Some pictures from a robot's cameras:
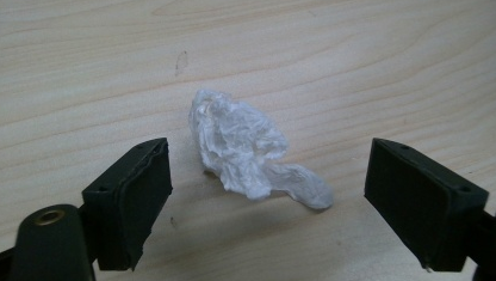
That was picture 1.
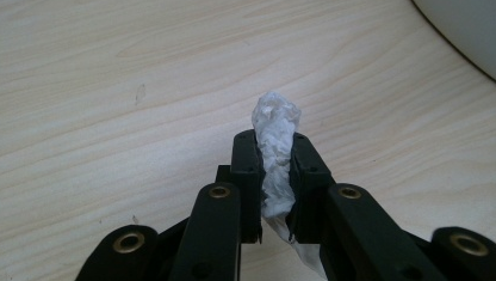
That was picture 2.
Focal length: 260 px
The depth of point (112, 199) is 5.7 inches.
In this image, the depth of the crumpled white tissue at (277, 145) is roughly 3.8 inches.
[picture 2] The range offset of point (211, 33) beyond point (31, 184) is 1.9 inches.
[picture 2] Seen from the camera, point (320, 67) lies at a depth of 7.2 inches.
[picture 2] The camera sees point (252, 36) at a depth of 7.7 inches.
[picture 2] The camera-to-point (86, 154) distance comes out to 6.1 inches.
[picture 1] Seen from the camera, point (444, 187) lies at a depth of 2.5 inches.
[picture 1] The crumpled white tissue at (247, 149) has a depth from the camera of 3.7 inches.
